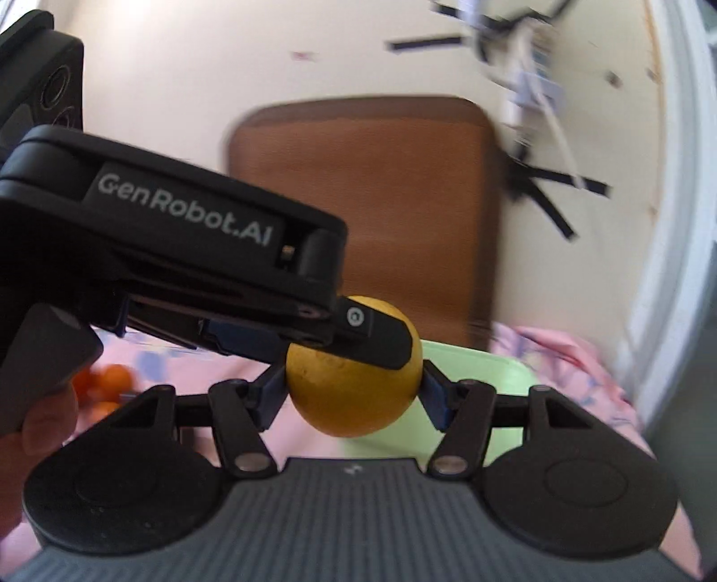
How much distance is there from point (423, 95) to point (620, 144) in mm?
285

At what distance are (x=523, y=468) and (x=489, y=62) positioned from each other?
0.453 metres

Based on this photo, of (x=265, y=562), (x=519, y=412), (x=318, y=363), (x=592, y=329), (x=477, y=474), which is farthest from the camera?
(x=592, y=329)

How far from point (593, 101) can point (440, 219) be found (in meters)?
0.287

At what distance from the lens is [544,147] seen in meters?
0.345

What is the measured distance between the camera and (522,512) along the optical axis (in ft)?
0.130

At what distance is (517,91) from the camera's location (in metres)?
0.278

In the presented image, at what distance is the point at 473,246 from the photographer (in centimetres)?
38.2

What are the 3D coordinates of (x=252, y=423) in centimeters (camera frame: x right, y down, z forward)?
(-2.3, 3.2, 7.1)

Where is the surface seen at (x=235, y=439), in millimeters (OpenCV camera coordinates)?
(-25, 33, 64)

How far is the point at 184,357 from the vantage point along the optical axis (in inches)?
13.16

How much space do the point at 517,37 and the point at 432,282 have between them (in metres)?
0.334

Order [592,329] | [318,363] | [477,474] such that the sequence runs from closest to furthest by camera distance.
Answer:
[477,474], [318,363], [592,329]

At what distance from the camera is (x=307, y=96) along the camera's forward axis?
15.58 inches

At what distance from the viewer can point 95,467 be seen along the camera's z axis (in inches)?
1.71

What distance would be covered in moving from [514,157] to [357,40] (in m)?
0.258

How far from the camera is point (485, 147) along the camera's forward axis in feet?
1.147

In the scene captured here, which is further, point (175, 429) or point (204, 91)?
point (204, 91)

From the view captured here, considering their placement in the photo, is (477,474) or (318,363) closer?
(477,474)

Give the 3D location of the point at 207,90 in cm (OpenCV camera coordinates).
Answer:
(-22.8, -31.2, 42.1)

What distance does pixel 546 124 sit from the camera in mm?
314

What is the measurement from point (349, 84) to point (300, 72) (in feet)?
0.245
